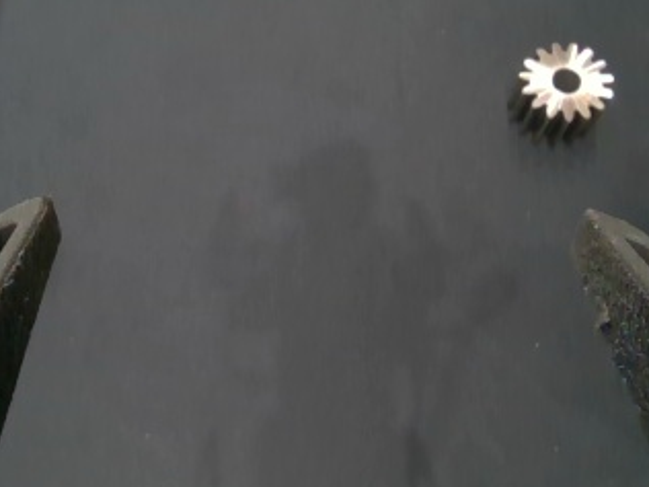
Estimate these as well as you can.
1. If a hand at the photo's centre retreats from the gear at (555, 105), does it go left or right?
Left
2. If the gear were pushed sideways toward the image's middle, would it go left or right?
Left
